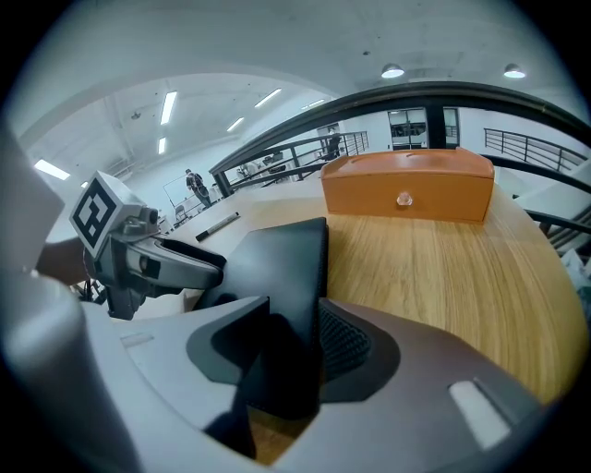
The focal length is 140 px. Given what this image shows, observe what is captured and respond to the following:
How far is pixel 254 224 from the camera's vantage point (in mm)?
316

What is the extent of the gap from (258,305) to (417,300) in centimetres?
12.4

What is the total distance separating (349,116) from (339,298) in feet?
1.862

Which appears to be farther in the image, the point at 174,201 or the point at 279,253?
the point at 174,201

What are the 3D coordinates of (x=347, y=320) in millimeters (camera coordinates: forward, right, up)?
(66, 28, -49)

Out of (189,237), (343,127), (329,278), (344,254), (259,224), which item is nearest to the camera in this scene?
(329,278)

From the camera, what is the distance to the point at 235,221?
38.9 cm

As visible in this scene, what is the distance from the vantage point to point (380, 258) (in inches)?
5.24

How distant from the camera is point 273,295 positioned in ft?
0.382

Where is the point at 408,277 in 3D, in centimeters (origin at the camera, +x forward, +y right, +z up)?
(10.3, 10.3, -4.3)

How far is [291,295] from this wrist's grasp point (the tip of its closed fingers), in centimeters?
0.7

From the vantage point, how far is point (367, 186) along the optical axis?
0.180 metres

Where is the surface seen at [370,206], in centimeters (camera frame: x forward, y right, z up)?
(19.3, 11.2, 3.6)

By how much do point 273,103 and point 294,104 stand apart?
0.717m

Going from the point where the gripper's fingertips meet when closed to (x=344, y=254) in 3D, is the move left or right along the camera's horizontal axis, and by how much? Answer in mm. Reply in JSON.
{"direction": "right", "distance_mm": 64}

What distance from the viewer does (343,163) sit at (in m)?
0.248

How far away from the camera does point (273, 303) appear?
0.111 m

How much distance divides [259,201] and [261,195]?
0.280 feet

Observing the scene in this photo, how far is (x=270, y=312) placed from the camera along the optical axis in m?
0.106

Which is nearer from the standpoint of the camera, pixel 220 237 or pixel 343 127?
pixel 220 237

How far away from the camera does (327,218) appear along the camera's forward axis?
0.236m

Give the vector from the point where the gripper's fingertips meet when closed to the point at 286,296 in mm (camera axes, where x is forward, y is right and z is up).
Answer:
(6, -1, -3)

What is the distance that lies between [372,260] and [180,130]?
20.708 feet

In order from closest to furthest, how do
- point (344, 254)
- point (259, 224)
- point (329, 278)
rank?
point (329, 278)
point (344, 254)
point (259, 224)

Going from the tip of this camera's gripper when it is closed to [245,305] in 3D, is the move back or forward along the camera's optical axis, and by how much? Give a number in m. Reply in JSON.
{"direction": "back", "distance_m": 0.025}

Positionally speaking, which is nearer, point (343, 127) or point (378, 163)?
point (378, 163)

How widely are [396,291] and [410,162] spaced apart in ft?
0.603
